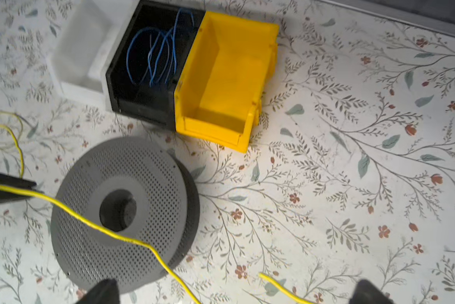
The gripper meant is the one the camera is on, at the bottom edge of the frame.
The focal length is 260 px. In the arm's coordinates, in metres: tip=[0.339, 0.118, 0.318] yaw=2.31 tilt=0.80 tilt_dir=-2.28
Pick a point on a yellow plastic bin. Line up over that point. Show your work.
Yellow plastic bin: at (226, 78)
Spot straight below the gripper: (259, 253)
Offset right in the picture ~ -0.049 m
Offset up in the picture ~ 0.269 m
Picture right, in the arm's axes = (cos(yaw), sin(yaw)) = (cos(2.31), sin(2.31)) = (-0.674, 0.739)
Picture up, in the arm's axes = (-sin(yaw), cos(yaw)) = (-0.739, -0.674)
Move = offset right * picture right + offset up * picture up = -0.049 * (-0.674, 0.739) + 0.269 * (-0.739, -0.674) = (-0.166, -0.218) m
New position = tip + move = (0.339, 0.118) + (-0.166, -0.218) = (0.173, -0.100) m
Length of the move = sqrt((-0.166)**2 + (-0.218)**2) = 0.274 m
Already lined up (within 0.02 m)? 0.274 >= 0.02, so no
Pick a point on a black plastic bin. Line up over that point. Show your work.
Black plastic bin: at (138, 107)
Spot straight below the gripper: (259, 253)
Offset right in the picture ~ -0.187 m
Offset up in the picture ~ 0.209 m
Picture right, in the arm's axes = (cos(yaw), sin(yaw)) = (cos(2.31), sin(2.31)) = (-0.674, 0.739)
Picture up, in the arm's axes = (-sin(yaw), cos(yaw)) = (-0.739, -0.674)
Move = offset right * picture right + offset up * picture up = -0.187 * (-0.674, 0.739) + 0.209 * (-0.739, -0.674) = (-0.028, -0.279) m
New position = tip + move = (0.339, 0.118) + (-0.028, -0.279) = (0.311, -0.161) m
Length of the move = sqrt((-0.028)**2 + (-0.279)**2) = 0.280 m
Already lined up (within 0.02 m)? 0.280 >= 0.02, so no
